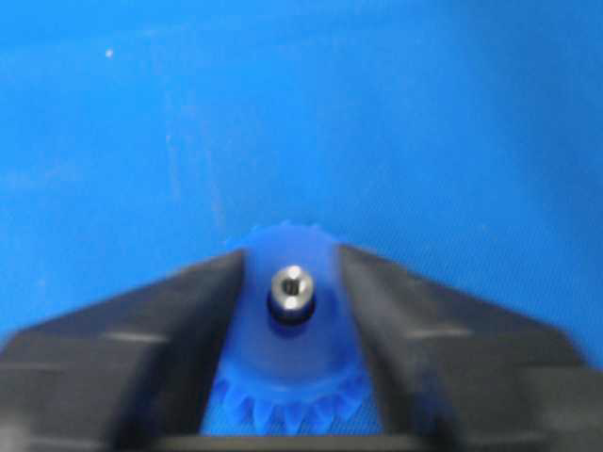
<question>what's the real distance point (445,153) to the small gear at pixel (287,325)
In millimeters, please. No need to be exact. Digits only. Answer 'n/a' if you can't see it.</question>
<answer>114</answer>
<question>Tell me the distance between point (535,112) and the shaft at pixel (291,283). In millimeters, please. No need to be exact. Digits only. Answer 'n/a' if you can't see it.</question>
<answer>148</answer>
